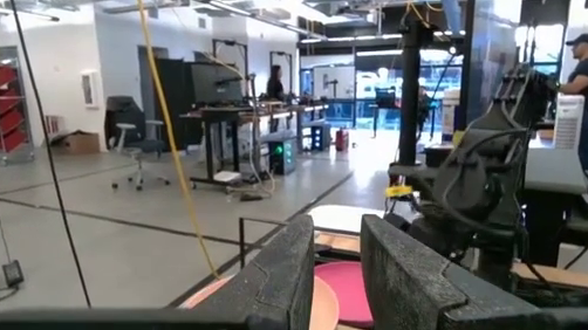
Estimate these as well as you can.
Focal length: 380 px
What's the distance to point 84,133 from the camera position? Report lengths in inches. 236.4 in
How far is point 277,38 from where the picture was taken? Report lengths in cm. 552.6 cm
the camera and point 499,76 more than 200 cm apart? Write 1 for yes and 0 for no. 0
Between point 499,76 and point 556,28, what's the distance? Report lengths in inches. 190.9 in
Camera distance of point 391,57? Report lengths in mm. 5169 mm
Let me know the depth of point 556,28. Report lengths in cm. 479.2 cm
